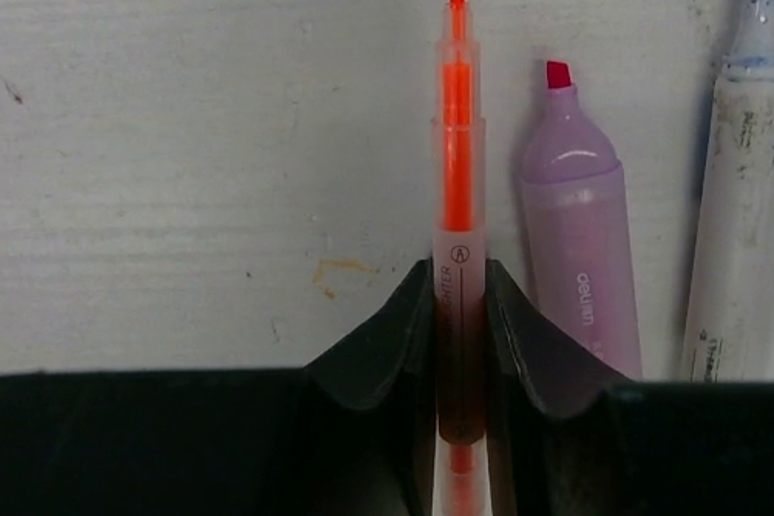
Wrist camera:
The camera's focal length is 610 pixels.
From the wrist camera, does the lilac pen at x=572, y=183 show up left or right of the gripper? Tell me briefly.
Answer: Right for the lilac pen at x=572, y=183.
